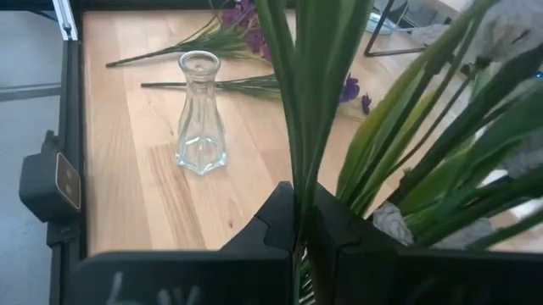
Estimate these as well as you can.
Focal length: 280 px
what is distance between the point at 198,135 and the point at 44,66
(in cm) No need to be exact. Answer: 28
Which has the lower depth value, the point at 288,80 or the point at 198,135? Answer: point at 288,80
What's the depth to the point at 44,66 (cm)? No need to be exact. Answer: 39
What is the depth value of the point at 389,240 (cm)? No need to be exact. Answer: 6
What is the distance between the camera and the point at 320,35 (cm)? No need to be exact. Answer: 8
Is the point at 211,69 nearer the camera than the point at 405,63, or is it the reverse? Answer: point at 211,69
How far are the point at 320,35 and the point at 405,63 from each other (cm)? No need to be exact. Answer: 58
